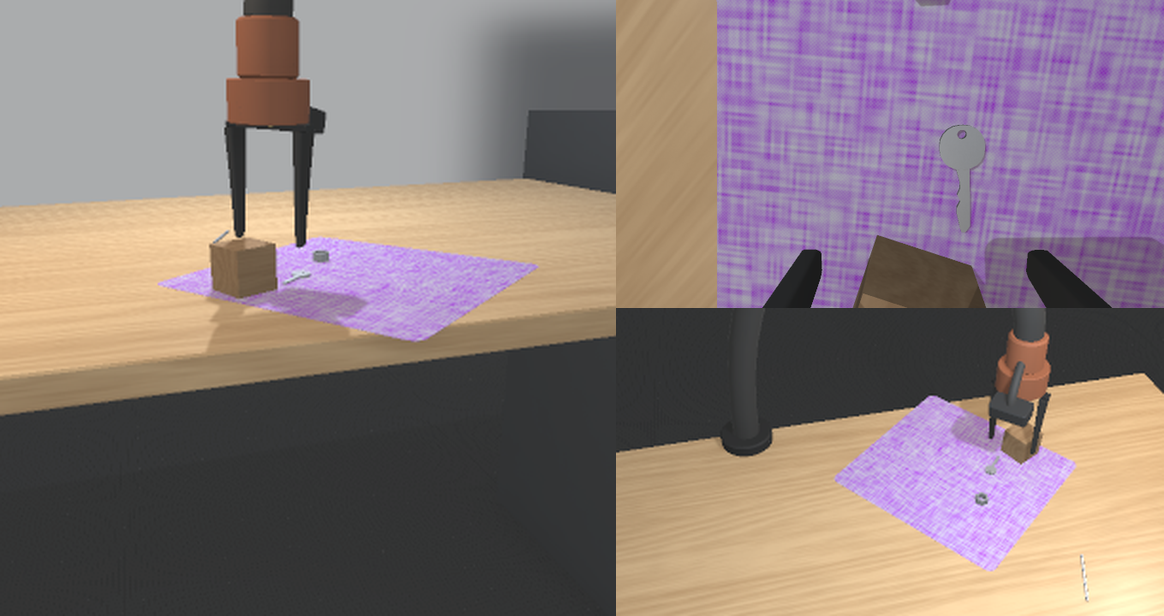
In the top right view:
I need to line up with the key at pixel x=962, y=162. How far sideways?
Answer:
Right: 0.020 m
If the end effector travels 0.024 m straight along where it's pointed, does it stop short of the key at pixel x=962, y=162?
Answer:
Yes
